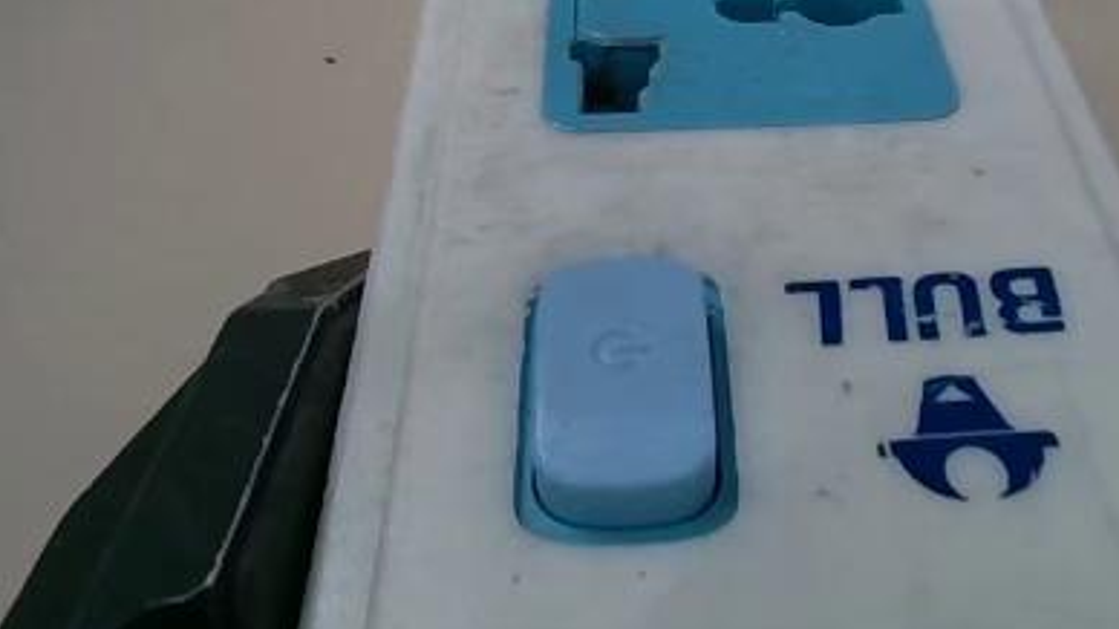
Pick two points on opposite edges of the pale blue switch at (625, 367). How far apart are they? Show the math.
True size ≈ 1.7 cm
Edge pixels: (625, 258), (625, 540)
Size in the image = 540 − 258 = 282 px
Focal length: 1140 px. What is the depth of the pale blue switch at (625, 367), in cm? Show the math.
Depth = focal length × true size / size in the image = 1140 × 1.7 / 282 = 6.9 cm
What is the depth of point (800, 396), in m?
0.07
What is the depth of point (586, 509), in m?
0.06
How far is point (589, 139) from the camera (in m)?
0.08
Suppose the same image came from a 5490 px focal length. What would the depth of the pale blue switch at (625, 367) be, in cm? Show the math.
Depth = focal length × true size / size in the image = 5490 × 1.7 / 282 = 33.1 cm
